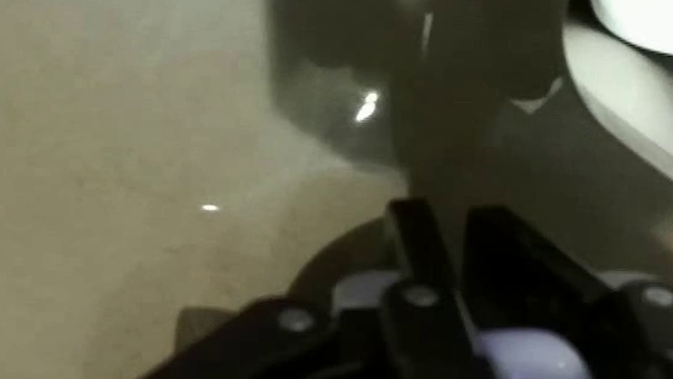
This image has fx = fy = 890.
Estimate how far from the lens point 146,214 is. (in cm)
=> 20.1 centimeters
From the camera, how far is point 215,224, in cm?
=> 20.2 centimeters
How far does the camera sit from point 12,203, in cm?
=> 20.0 centimeters
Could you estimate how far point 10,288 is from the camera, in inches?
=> 8.4 inches
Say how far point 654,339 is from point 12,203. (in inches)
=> 5.6 inches
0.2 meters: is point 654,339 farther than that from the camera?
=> no
